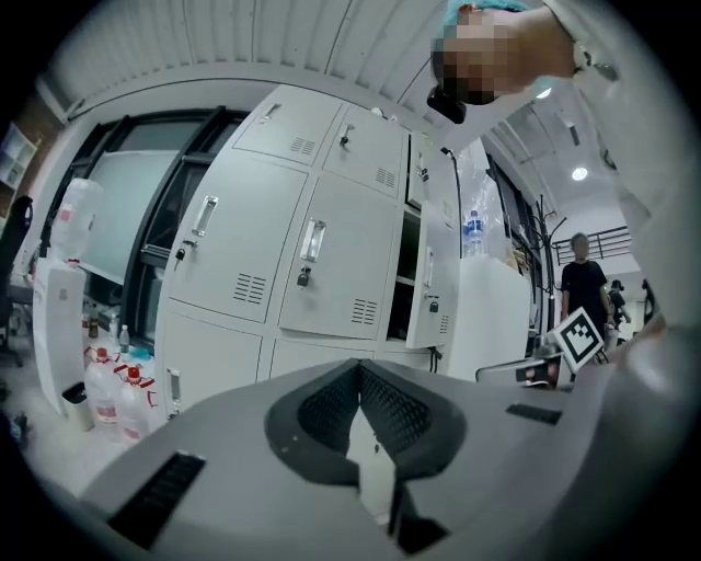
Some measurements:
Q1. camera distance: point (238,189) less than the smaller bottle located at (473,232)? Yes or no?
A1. Yes.

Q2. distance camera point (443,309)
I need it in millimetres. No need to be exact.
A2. 487 millimetres.

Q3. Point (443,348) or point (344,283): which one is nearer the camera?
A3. Point (344,283).

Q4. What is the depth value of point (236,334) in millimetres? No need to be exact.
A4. 322 millimetres.

